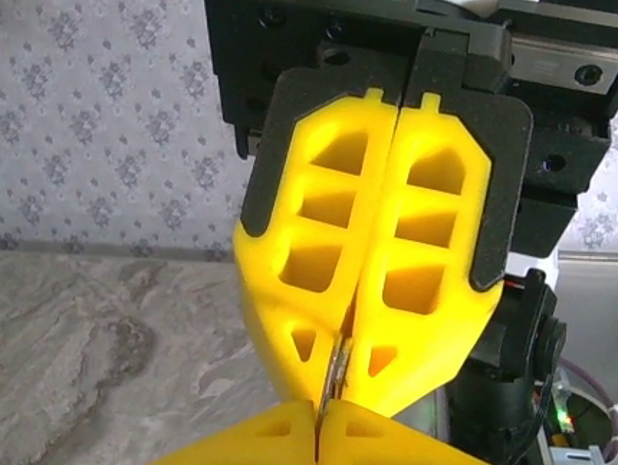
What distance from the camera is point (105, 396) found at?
1.740ft

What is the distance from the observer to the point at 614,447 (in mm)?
457

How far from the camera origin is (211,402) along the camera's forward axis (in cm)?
52.0

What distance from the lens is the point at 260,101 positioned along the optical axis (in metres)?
0.149

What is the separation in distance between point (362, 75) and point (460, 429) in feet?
1.343

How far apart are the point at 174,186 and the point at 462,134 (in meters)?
0.732

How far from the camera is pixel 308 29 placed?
0.420 ft

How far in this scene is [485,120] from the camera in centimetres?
11.2

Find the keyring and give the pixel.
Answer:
[337,372]

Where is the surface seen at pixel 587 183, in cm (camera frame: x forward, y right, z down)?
(14.5, 7.2, -1.3)

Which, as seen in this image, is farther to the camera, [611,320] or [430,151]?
[611,320]

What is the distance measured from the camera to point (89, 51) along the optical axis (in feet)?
2.424

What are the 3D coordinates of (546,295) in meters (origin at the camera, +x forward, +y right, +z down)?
(0.400, 0.168, 0.045)

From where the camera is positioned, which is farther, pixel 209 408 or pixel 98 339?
pixel 98 339

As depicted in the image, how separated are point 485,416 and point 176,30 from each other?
22.44 inches

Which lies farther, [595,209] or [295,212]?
[595,209]

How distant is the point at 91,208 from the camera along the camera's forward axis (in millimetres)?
846
